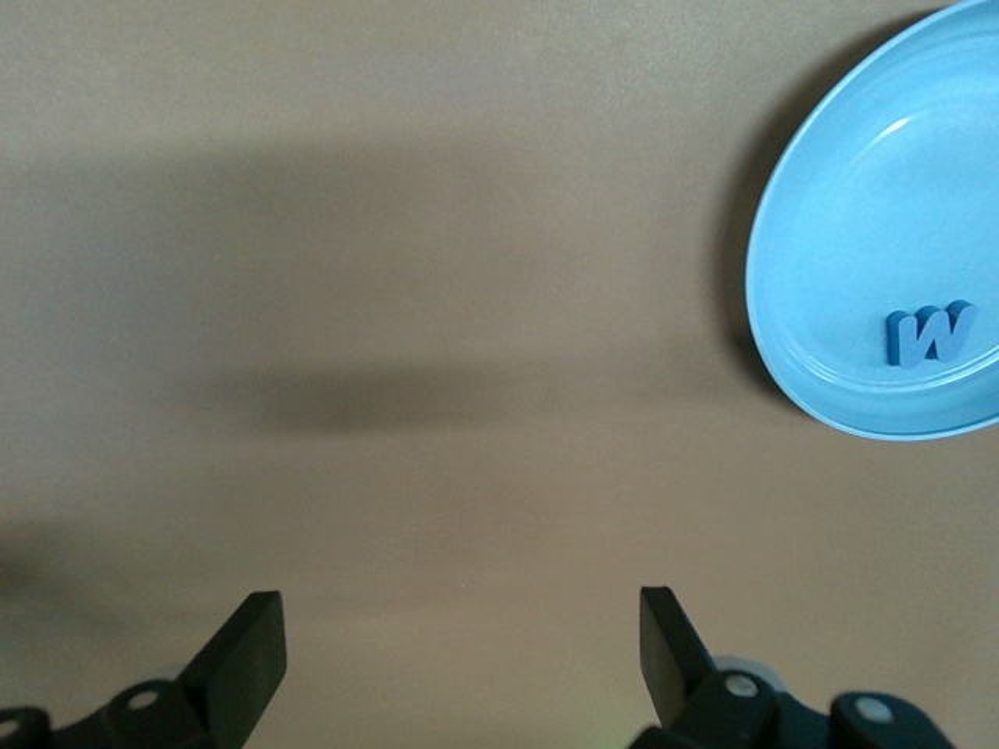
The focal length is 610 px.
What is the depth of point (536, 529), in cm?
34.9
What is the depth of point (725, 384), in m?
0.313
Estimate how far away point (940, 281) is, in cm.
29.0
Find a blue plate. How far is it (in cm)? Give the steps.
Location: (871, 269)
Edges: (872, 55), (872, 436)
Apparent size = 436 - 55 = 381 px
True size: about 17.5 cm
Distance from the camera = focal length * true size / apparent size = 610 * 17.5 / 381 = 28.0 cm
